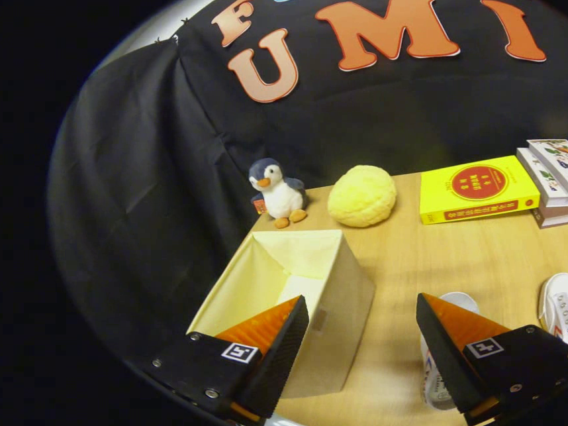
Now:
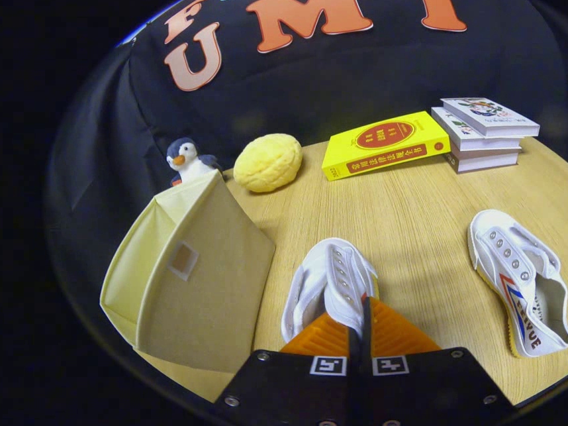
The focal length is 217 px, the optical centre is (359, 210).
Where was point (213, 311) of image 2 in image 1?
[332, 355]
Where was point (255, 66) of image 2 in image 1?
[336, 84]
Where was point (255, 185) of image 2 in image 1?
[351, 221]
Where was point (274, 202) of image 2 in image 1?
[368, 239]
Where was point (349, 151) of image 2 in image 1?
[446, 198]
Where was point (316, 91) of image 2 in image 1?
[405, 118]
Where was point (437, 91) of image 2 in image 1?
[522, 127]
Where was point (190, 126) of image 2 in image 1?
[265, 137]
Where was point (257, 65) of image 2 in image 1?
[338, 83]
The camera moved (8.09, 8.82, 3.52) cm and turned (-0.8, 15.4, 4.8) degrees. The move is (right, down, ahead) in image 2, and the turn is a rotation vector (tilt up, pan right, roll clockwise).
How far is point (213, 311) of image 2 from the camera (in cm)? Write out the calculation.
Same point in image 1: (332, 355)
Lens distortion: too large to triangulate
Estimated depth ≈ 16.6 cm
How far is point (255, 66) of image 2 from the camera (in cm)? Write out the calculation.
Same point in image 1: (336, 84)
Lens distortion: too large to triangulate
Estimated depth ≈ 48.2 cm
